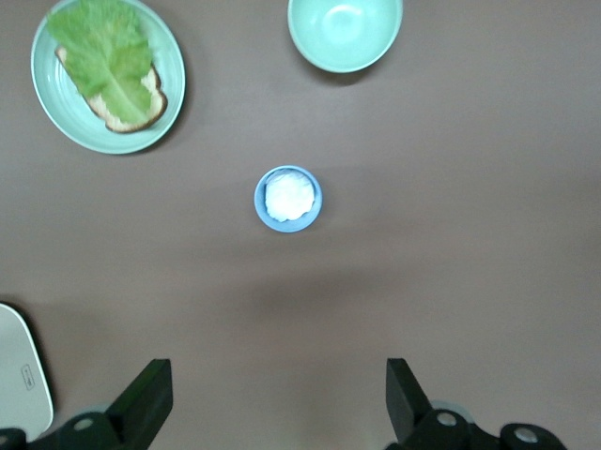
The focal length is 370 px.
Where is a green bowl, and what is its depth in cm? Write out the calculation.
Pixel: (341, 35)
Endpoints: (291, 36), (395, 36)
Size in pixels = 395 − 291 = 104 px
True size ≈ 12.6 cm
Distance = focal length × true size / size in pixels = 370 × 12.6 / 104 = 44.8 cm
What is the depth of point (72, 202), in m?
0.529
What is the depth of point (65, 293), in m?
0.557
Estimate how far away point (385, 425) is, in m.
0.607
